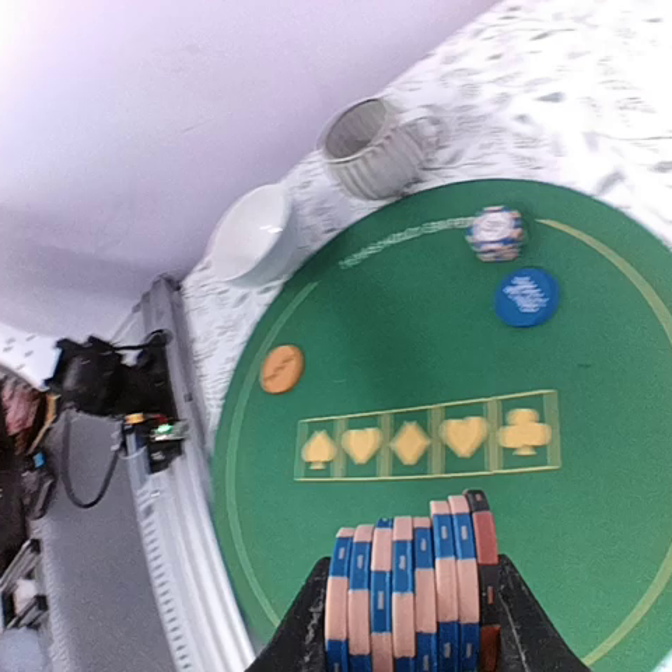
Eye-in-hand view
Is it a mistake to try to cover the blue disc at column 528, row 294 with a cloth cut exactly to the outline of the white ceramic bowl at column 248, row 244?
No.

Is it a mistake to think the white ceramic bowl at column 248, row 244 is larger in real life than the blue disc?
No.

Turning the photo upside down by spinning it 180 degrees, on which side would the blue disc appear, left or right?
Left.

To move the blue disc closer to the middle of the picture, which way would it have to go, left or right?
Left.

